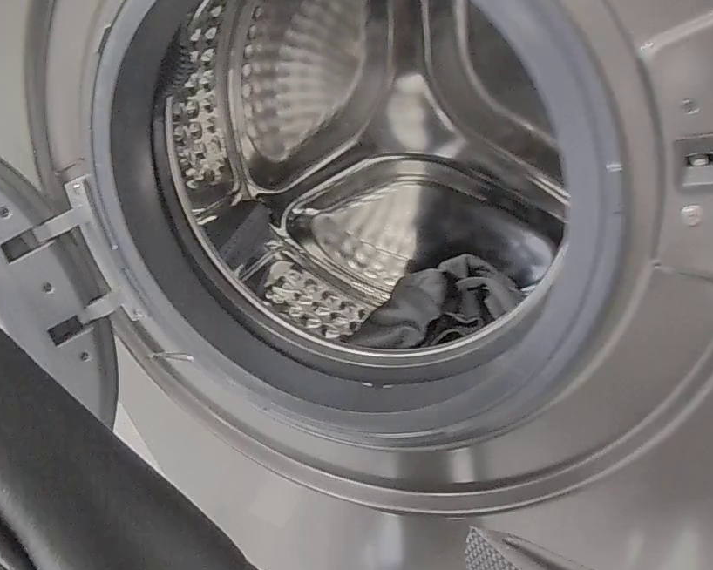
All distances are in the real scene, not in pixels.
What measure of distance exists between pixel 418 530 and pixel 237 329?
220mm

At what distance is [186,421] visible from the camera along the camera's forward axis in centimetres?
39.6

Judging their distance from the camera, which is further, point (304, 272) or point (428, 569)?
point (304, 272)

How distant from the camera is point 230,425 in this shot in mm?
373

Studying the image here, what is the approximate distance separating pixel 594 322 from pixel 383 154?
1.139ft

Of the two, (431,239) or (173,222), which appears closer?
(173,222)

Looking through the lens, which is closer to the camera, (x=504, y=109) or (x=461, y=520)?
(x=461, y=520)

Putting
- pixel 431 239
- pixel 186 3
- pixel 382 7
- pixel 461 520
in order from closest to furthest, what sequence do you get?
pixel 186 3 → pixel 461 520 → pixel 382 7 → pixel 431 239

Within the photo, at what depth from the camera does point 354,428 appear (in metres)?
0.31

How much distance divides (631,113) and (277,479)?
0.36 metres

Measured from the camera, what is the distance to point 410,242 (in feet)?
1.90

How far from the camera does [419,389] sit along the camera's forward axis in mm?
319

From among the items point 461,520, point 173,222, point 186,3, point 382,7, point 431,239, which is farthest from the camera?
point 431,239

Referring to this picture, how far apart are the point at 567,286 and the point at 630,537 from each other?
0.18 m

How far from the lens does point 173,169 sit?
0.35 metres

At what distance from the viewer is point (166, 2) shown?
212 mm

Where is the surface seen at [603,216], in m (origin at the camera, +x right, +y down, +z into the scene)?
(0.103, -0.028, 0.182)

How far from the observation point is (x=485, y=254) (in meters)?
0.56

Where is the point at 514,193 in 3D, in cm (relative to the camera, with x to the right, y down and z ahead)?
(17.0, -9.7, 48.4)

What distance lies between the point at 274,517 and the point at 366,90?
0.46 metres

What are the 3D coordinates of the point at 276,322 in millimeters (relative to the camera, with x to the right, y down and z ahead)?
(-69, 32, 392)

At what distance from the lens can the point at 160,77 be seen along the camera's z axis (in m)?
0.28

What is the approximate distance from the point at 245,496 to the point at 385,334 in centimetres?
21.8
